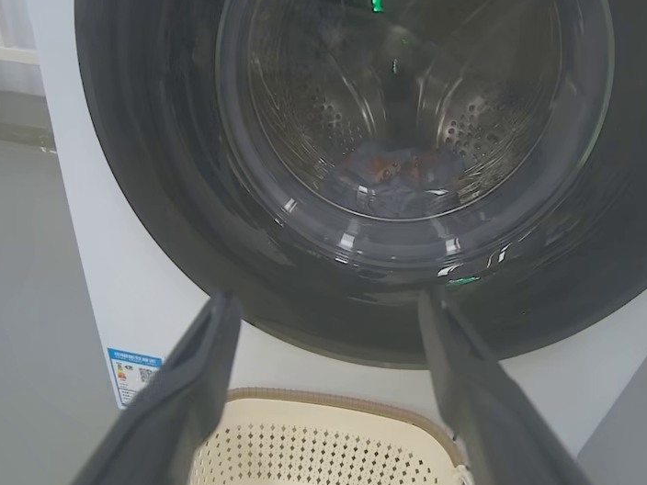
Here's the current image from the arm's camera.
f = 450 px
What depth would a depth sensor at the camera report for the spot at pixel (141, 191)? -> 355 millimetres
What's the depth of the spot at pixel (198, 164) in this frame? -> 356 millimetres
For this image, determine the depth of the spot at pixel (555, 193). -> 331 millimetres
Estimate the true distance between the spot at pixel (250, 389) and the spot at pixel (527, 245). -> 318 millimetres
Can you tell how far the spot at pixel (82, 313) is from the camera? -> 715 millimetres
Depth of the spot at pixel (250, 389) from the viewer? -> 492 millimetres
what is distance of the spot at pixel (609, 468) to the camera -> 573 millimetres
